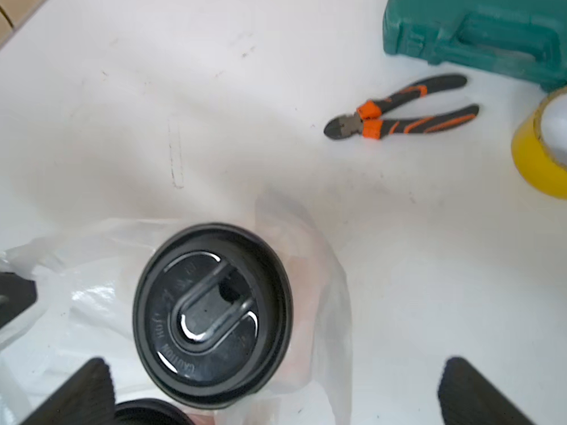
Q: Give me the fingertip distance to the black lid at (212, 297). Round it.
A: Looks like 0.12 m.
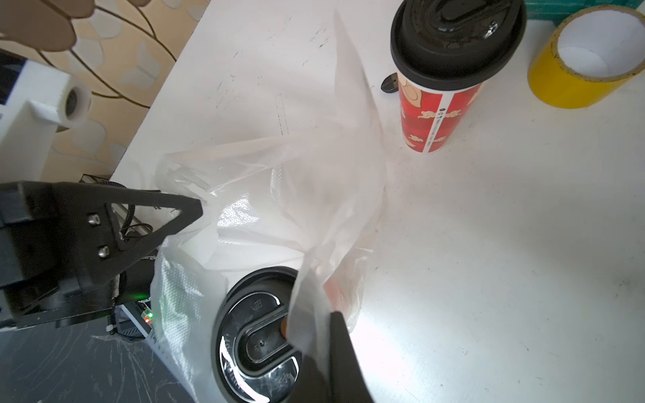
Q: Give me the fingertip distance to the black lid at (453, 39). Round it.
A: Looks like 0.18 m.
